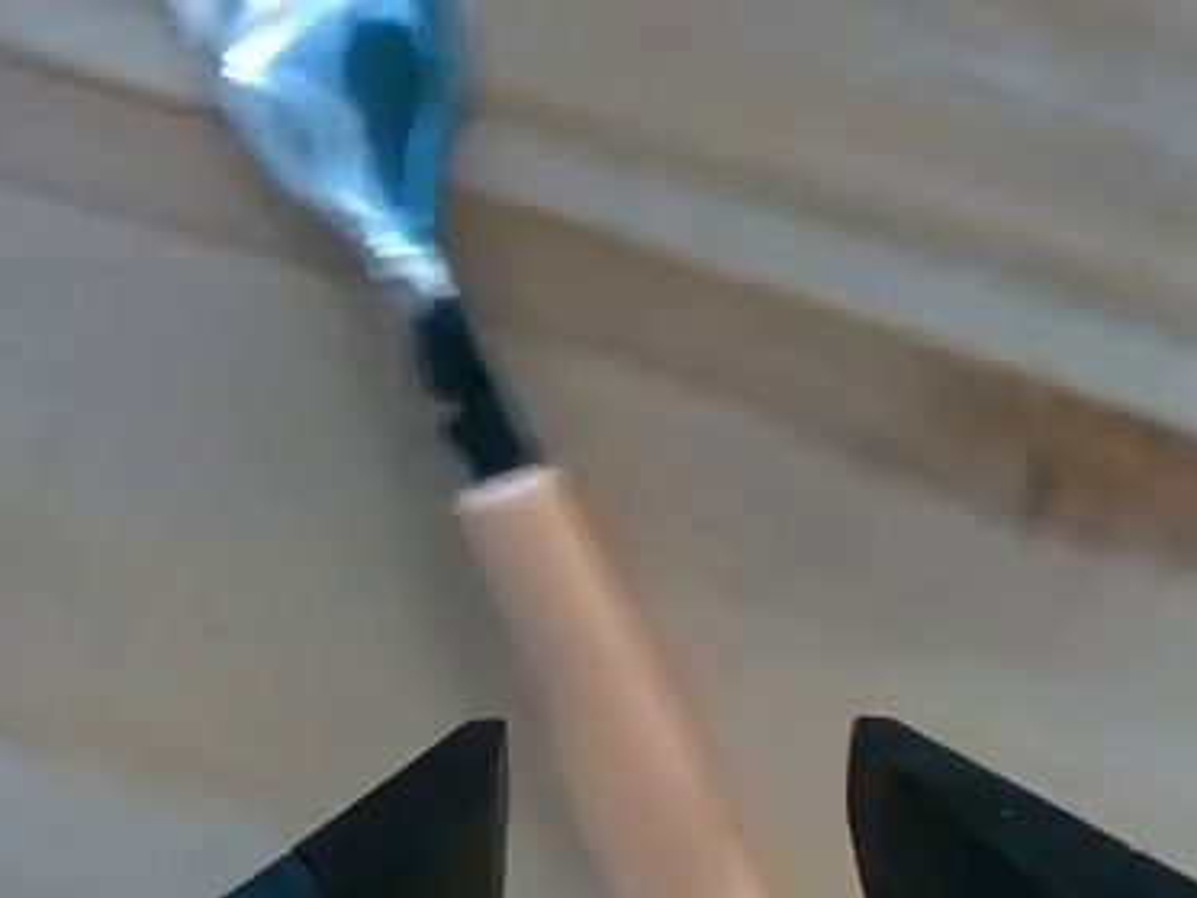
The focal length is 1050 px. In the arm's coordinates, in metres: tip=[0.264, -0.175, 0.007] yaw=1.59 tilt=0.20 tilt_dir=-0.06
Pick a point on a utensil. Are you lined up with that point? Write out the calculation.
Utensil: pixel (336, 65)
Going straight down, the gripper lands at: (681, 633)
Error right in the picture: about -0.035 m
Error up in the picture: about 0.065 m
Picture right, in the arm's axes = (cos(yaw), sin(yaw)) = (cos(1.59), sin(1.59)) = (-0.019, 1.000)
Picture up, in the arm's axes = (-sin(yaw), cos(yaw)) = (-1.000, -0.019)
Move = error right * picture right + error up * picture up = -0.035 * (-0.019, 1.000) + 0.065 * (-1.000, -0.019) = (-0.064, -0.036) m
Goal = tip + move = (0.264, -0.175) + (-0.064, -0.036) = (0.200, -0.211) m
Distance to move = sqrt((-0.064)^2 + (-0.036)^2) = 0.073 m
Lined up (within 0.02 m)? 0.073 >= 0.02, so no
